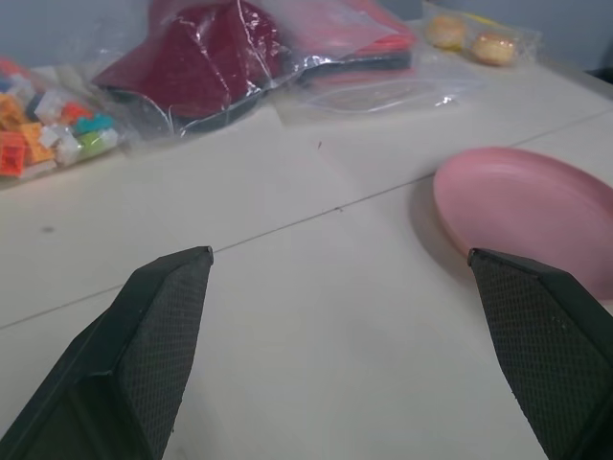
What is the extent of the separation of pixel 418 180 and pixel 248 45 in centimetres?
24.3

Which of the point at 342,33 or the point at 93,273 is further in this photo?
the point at 342,33

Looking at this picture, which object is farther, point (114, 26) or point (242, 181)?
point (114, 26)

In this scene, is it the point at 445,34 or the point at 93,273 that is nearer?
the point at 93,273

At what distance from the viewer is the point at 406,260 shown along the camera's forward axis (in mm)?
301

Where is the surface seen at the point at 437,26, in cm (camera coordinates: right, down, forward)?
(22.1, -34.8, 63.4)

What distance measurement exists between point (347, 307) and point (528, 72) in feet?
1.891

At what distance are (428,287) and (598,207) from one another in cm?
21.5

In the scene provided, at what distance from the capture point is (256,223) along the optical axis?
319mm

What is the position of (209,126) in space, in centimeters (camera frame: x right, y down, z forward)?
(-10.6, -11.4, 41.1)

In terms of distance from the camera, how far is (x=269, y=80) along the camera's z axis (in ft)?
1.440

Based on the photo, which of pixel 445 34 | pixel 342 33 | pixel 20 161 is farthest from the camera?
pixel 445 34

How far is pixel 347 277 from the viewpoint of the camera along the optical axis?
0.284 meters

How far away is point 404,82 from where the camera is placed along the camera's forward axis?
1.645ft

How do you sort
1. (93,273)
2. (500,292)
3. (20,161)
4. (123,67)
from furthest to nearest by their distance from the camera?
(123,67), (20,161), (93,273), (500,292)

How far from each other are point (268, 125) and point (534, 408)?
1.323 feet

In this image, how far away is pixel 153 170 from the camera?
361 mm

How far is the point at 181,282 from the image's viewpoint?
81mm

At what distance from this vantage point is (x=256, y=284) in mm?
274

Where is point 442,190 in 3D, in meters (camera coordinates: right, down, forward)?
(0.126, -0.038, 0.350)

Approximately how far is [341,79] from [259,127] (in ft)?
0.448

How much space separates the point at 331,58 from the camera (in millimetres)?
459

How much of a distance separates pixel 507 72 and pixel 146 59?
21.30 inches
